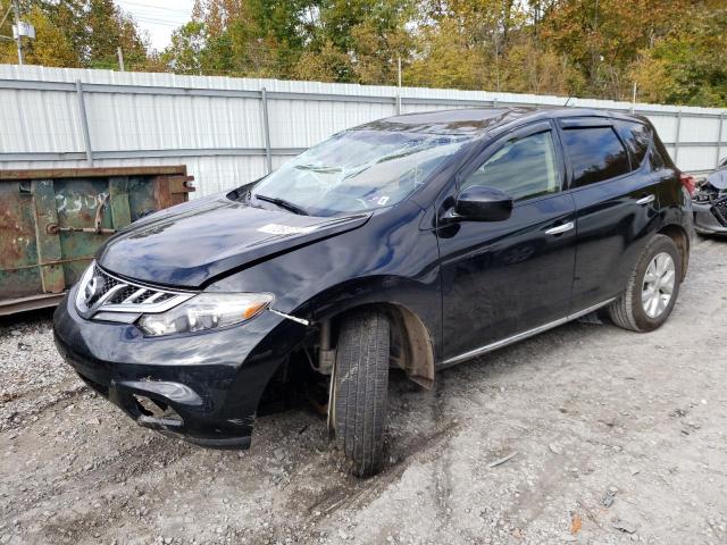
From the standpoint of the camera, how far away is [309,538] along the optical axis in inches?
86.3

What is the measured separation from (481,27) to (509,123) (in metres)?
23.6

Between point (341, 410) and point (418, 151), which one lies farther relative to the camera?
point (418, 151)

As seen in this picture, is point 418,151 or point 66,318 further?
point 418,151

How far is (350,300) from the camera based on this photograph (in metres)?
2.39

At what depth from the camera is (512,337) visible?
3.23m

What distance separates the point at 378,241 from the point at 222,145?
8.19m

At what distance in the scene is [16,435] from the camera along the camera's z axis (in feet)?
9.73

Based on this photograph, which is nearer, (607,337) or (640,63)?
(607,337)

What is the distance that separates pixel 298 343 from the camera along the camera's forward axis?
2.27m

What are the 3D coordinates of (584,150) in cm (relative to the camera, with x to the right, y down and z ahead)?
(148, -82, 370)

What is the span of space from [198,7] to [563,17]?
70.7 ft

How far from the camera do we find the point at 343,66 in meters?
26.0

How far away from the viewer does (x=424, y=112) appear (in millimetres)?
3898

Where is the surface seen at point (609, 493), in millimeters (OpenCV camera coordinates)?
(1083, 973, 2422)

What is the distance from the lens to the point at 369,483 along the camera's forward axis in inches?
99.3

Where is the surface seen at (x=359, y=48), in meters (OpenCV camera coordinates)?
(-0.18, -10.30, 25.27)

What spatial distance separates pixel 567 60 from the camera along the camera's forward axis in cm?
2669

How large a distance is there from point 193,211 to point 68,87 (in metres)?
6.66

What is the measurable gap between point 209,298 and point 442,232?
1.19m

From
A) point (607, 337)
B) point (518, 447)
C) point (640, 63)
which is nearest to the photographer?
point (518, 447)

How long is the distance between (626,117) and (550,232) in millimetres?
1700

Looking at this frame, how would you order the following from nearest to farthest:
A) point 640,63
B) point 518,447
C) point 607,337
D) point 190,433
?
1. point 190,433
2. point 518,447
3. point 607,337
4. point 640,63
